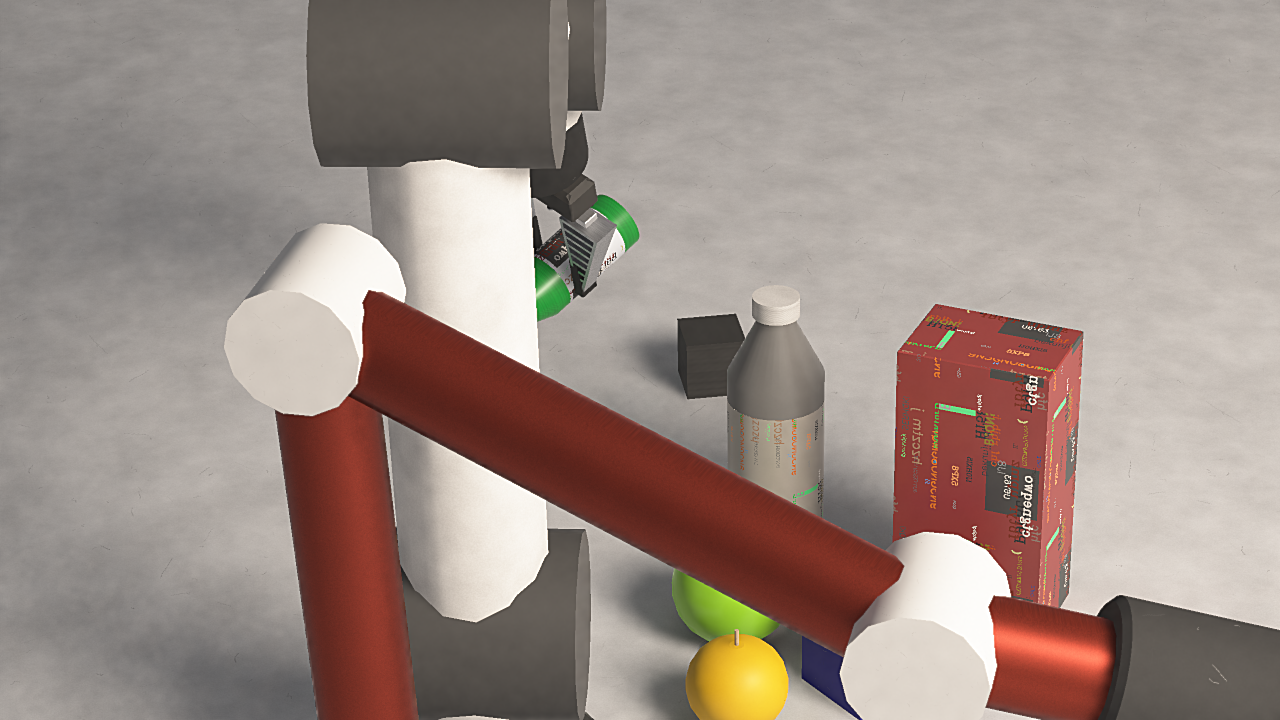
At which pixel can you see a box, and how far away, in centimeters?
(991, 441), 179.1 centimeters

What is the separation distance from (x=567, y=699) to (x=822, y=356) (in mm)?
614

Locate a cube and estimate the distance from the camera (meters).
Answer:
(707, 353), 2.115 meters

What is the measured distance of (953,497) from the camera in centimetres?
182.1

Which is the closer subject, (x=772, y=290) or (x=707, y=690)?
(x=707, y=690)

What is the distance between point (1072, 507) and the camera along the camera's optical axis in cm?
186.5

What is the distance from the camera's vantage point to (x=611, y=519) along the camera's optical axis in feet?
3.95

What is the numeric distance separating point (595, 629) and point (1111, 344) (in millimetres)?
518

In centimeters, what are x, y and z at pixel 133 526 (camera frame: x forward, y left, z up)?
(199.4, 33.5, -11.0)

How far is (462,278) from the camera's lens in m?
1.50

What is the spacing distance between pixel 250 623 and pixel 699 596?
0.29 meters

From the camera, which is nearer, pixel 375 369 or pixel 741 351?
pixel 375 369

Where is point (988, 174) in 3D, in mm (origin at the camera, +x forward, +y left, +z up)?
(2450, -284, 151)

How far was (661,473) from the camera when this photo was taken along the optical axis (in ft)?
3.92

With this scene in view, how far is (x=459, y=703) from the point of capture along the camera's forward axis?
1.63 meters

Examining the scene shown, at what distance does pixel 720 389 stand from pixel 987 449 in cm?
36.9

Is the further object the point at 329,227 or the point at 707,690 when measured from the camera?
the point at 707,690

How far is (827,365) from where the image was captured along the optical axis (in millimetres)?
2170

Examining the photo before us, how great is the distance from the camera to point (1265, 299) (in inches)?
88.46
